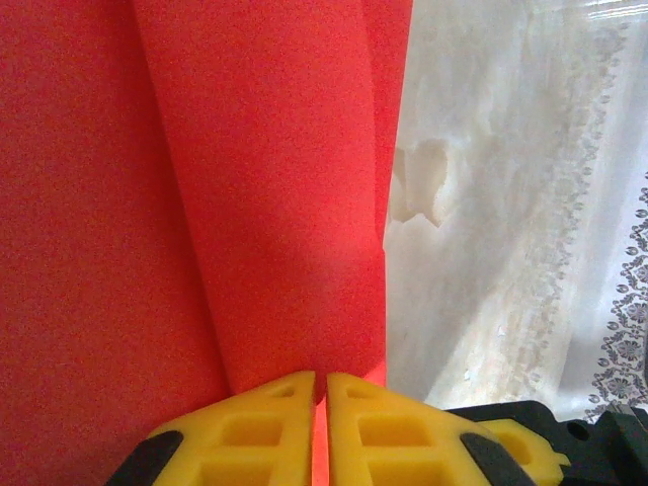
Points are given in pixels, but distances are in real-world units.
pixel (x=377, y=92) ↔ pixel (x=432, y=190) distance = 1.9in.
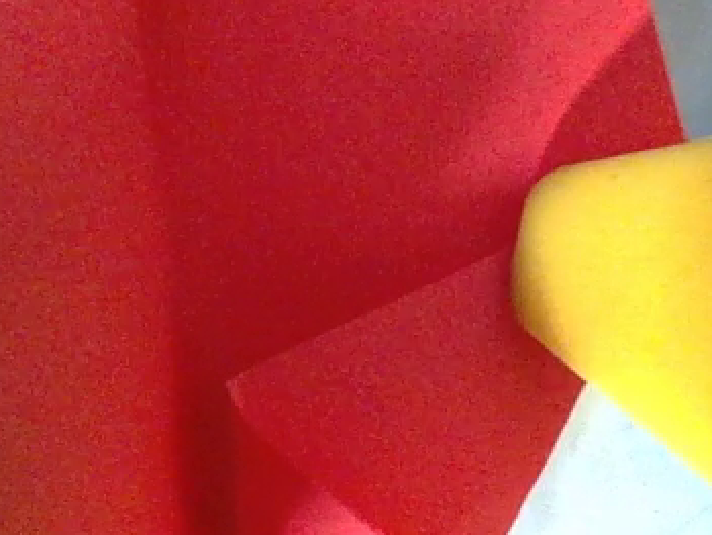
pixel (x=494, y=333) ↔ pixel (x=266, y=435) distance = 1.3in.
